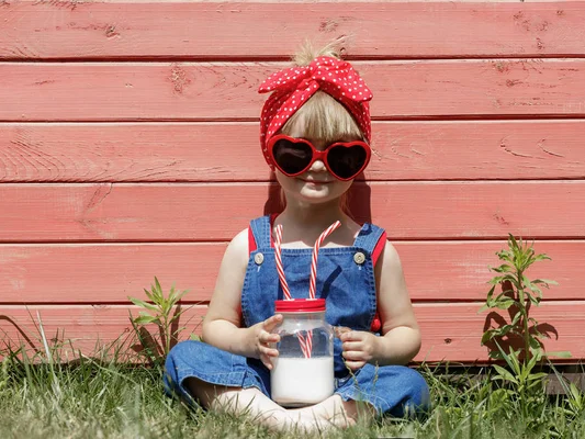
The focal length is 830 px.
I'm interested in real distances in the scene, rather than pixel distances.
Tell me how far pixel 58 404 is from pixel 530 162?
1.87 m

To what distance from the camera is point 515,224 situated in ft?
10.2

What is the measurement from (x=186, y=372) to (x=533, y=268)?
1353 millimetres

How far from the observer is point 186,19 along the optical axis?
306cm

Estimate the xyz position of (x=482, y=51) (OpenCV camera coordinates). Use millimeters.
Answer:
(705, -626, 3061)

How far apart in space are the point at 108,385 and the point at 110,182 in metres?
0.76

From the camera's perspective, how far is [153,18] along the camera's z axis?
10.0ft

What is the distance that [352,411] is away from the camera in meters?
2.65

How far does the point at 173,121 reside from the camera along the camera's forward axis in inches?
122

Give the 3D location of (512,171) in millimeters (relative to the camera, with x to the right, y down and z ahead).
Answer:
(822, -179, 3086)

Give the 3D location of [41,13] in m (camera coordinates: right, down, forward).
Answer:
(-0.93, -0.76, 3.06)

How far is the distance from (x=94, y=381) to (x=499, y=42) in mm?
1904

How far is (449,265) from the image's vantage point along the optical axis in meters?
3.11

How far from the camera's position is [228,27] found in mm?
3055

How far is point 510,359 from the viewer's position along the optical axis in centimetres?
302

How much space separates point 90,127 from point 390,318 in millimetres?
1309

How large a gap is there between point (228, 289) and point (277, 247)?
0.27 metres

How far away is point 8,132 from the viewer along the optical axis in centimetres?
308
